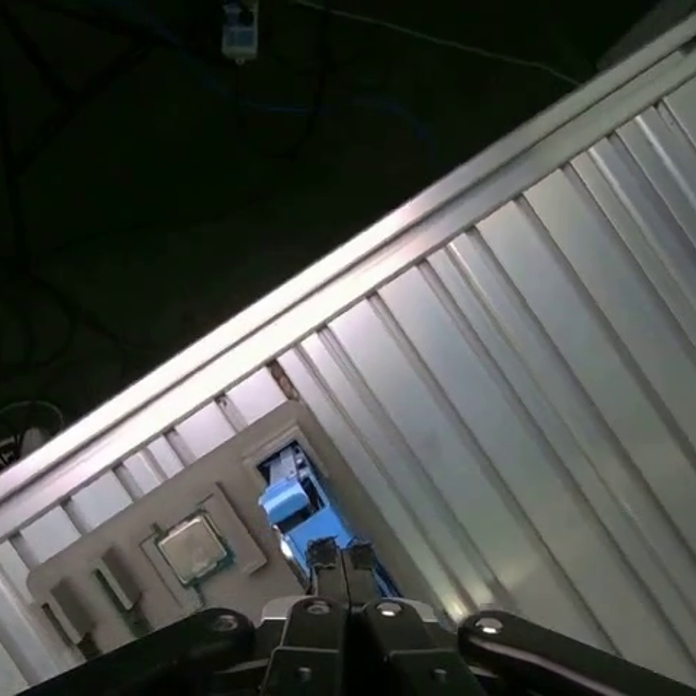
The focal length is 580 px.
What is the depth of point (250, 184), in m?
1.199
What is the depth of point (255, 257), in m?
1.195
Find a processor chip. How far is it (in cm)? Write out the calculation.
Pixel: (195, 548)
Endpoints: (178, 526), (210, 573)
Span in pixels = √((210 - 178)² + (573 - 526)²) = 57 px
True span ≈ 3.5 cm
Depth = focal length × true span / span in pixels = 580 × 3.5 / 57 = 35.6 cm
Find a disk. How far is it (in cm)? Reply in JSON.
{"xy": [284, 500], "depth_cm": 21.0}
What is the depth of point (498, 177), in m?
0.380
